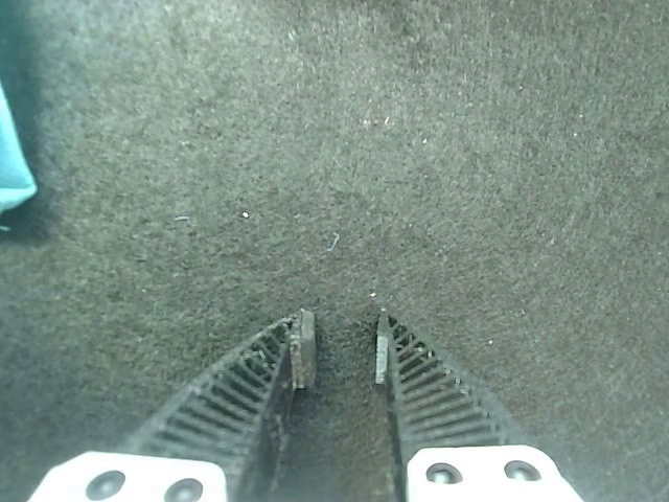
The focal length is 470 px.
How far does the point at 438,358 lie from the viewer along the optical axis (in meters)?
0.11

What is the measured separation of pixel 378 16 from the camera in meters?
0.12

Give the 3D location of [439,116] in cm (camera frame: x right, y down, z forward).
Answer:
(2.4, -3.5, 12.2)

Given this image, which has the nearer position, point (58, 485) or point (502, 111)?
point (58, 485)

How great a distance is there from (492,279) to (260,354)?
65 millimetres

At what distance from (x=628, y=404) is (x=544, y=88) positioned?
0.307 feet

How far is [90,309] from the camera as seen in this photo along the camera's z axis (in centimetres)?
12.0

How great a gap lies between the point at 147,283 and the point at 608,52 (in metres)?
0.14

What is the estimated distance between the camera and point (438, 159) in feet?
0.40

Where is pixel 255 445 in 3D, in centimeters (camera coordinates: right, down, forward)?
(-1.9, 3.9, 9.6)

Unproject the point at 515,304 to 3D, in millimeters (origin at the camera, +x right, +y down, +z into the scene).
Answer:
(47, 15, 131)

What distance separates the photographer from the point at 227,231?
11.6 cm

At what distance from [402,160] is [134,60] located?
6.9cm

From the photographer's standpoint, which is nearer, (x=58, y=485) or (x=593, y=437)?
(x=58, y=485)

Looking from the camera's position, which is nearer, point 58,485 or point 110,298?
point 58,485

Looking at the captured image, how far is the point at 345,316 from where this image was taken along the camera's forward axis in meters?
0.13

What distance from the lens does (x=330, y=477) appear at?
0.13 meters

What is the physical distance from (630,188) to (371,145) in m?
0.07

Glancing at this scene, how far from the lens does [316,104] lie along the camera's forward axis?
11.8cm

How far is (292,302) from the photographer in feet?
0.41

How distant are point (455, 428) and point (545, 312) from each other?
0.05m
